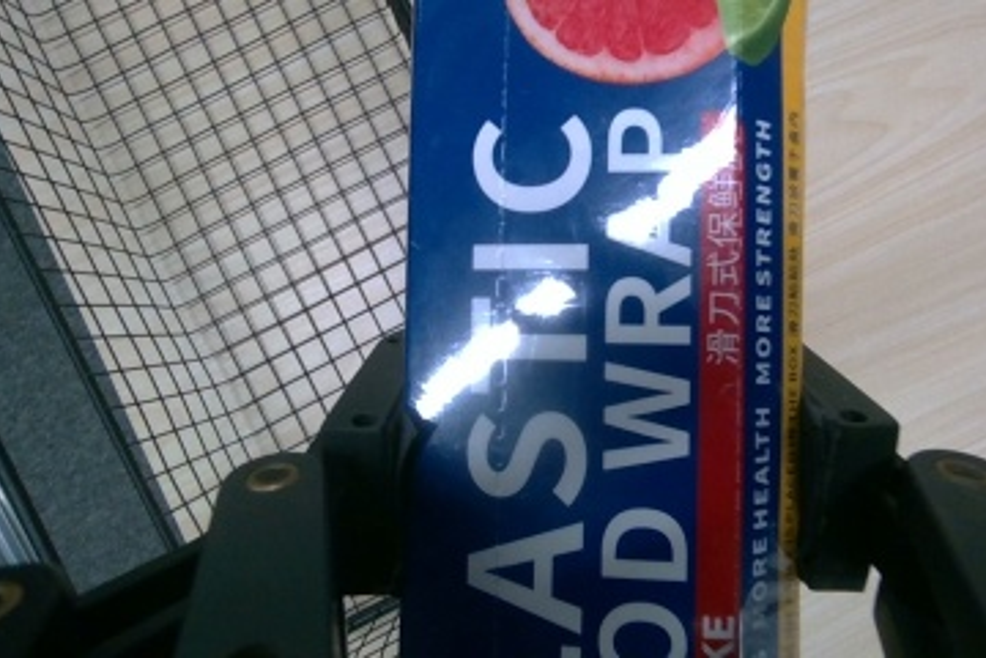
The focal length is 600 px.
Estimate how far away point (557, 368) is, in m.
0.07
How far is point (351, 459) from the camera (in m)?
0.07
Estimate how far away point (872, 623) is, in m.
0.28
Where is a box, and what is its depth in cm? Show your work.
Pixel: (609, 165)
Edge pixels: (410, 326), (799, 331)
Apparent size = √((799 − 410)² + (331 − 326)²) = 389 px
Real size ≈ 4.9 cm
Depth = focal length × real size ÷ apparent size = 600 × 4.9 ÷ 389 = 7.6 cm
